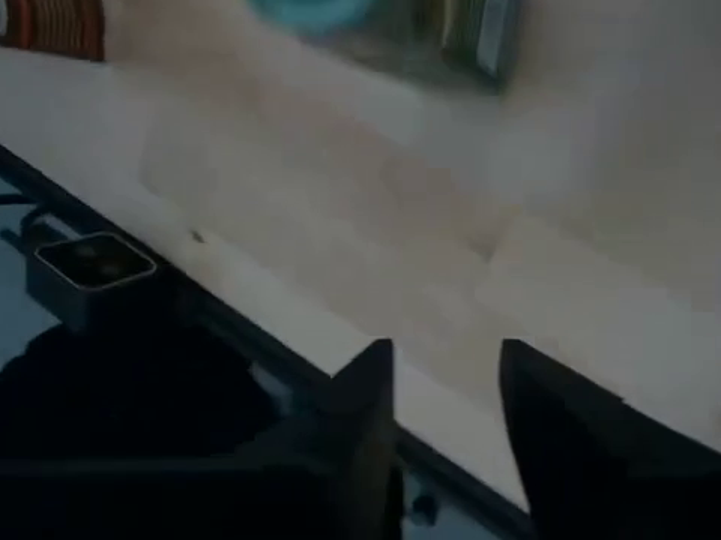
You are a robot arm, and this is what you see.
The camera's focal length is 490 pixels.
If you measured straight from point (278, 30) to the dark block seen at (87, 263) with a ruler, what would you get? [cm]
Roughly 14.8cm.

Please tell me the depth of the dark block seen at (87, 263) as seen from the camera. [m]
Roughly 0.256m.

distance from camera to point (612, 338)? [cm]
Roughly 18.1cm.

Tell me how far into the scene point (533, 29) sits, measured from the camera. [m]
Roughly 0.171m.

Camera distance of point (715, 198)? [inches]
Roughly 6.1in.

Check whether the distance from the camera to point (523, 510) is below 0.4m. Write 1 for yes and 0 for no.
1

